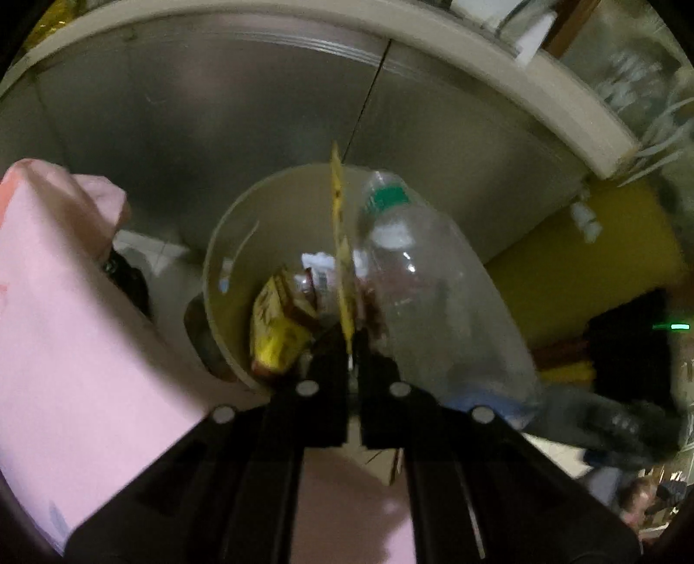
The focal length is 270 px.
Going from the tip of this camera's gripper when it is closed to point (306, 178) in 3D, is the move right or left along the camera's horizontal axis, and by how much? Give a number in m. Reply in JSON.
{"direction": "left", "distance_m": 0.039}

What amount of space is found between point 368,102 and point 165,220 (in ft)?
1.700

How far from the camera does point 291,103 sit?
26.7cm

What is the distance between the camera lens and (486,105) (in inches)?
9.32

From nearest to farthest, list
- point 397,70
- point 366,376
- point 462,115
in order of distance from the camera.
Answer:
point 366,376
point 397,70
point 462,115

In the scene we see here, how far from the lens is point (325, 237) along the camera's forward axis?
260 millimetres

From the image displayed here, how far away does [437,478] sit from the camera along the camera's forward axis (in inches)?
1.73

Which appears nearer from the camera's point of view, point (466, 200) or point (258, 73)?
point (258, 73)

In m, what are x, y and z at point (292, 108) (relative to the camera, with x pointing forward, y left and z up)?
(0.274, 0.070, 0.200)

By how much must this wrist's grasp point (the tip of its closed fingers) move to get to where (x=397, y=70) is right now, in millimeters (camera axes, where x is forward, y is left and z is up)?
(91, -50, 251)

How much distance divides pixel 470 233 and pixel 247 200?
398 millimetres

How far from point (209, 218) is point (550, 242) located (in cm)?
67.6

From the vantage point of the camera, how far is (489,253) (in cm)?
50.7

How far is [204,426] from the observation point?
0.193 ft

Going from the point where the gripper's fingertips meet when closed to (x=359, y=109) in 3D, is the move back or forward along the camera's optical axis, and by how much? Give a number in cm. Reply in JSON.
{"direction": "forward", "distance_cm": 13.9}

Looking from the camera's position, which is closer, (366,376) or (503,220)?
(366,376)

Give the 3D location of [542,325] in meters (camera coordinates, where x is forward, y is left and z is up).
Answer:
(0.417, -0.372, -0.098)

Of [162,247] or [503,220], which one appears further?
[162,247]

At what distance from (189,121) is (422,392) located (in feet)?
1.362

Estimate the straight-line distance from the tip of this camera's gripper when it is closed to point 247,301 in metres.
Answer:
0.122

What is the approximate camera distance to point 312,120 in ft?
0.941

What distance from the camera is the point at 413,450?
2.14 inches

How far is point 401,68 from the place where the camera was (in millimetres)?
219

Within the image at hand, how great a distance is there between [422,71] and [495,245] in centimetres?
37.3

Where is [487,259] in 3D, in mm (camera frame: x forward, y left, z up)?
(526, -294, 34)

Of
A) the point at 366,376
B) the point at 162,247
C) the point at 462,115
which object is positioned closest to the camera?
the point at 366,376

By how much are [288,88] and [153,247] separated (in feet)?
2.031
